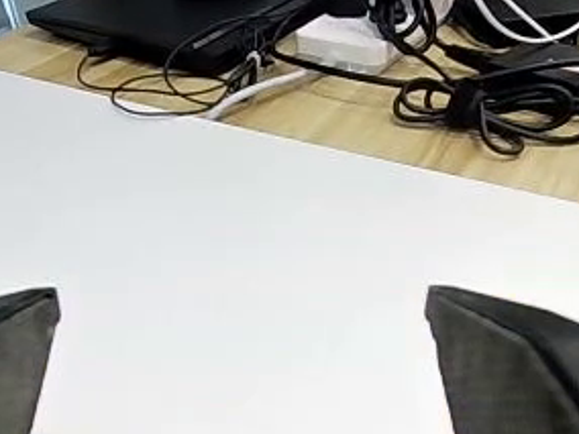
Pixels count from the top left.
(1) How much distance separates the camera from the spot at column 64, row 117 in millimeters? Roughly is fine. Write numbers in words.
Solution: Four hundred sixty-four millimetres
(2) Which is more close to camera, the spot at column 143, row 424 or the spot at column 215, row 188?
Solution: The spot at column 143, row 424
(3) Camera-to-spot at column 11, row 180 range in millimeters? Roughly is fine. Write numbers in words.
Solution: Three hundred ninety-two millimetres
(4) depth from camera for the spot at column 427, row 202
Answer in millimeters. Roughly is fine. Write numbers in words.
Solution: Three hundred sixty-four millimetres
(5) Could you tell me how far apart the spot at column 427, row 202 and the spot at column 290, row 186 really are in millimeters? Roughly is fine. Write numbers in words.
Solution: Eighty-one millimetres
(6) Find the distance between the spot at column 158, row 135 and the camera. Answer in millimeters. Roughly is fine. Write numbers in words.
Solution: Four hundred thirty-six millimetres
